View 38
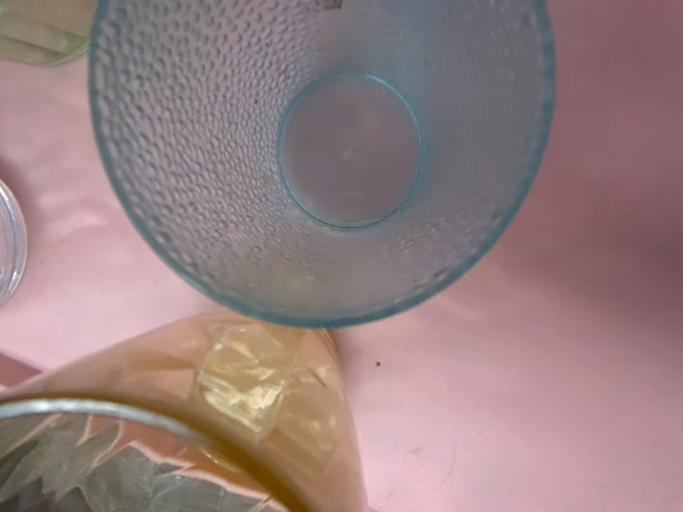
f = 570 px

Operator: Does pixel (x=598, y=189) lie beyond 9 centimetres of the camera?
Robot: Yes
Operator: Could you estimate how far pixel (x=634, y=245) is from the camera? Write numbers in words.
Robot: Twenty-one centimetres
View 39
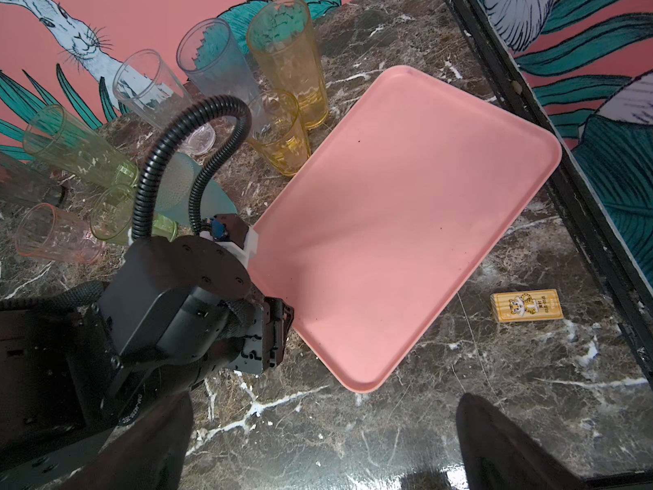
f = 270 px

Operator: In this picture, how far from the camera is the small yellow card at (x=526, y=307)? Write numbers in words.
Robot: Thirty centimetres
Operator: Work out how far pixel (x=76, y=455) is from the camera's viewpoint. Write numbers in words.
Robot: Thirteen centimetres
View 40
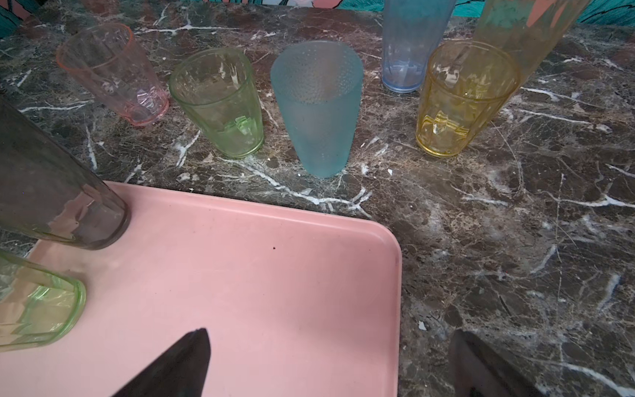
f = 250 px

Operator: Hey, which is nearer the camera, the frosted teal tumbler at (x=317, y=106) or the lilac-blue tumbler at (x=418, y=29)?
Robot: The frosted teal tumbler
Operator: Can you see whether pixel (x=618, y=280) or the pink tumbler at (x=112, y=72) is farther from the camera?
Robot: The pink tumbler at (x=112, y=72)
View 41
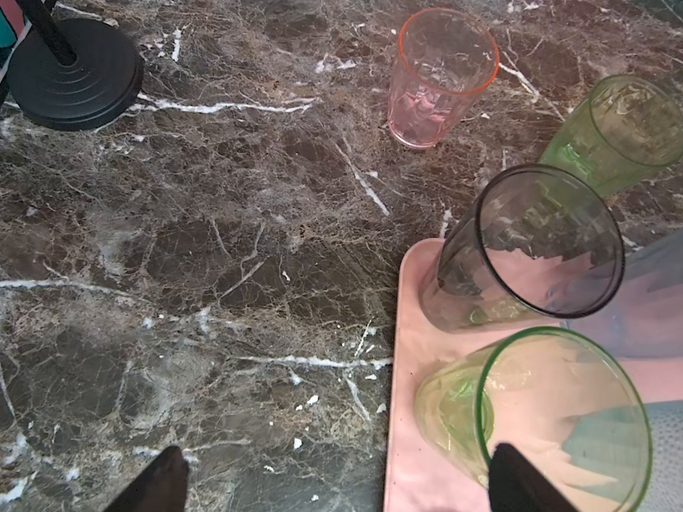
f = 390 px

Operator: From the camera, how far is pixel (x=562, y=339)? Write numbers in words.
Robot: Twenty centimetres
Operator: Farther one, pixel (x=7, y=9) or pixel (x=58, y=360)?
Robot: Pixel (x=7, y=9)
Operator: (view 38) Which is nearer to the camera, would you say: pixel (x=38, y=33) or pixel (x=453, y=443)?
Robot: Pixel (x=38, y=33)
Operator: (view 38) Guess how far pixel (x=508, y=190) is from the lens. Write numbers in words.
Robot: Ten centimetres
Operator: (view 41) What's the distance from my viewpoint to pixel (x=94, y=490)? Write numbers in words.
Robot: Twenty-seven centimetres
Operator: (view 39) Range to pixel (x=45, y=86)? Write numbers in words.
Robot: Fifty-four centimetres
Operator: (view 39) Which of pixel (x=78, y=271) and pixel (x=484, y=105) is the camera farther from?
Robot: Pixel (x=78, y=271)
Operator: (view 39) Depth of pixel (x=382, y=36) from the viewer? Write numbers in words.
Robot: Forty-seven centimetres
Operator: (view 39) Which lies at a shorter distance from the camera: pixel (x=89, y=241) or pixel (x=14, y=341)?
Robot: Pixel (x=14, y=341)
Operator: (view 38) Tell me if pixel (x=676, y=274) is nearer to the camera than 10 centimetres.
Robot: No
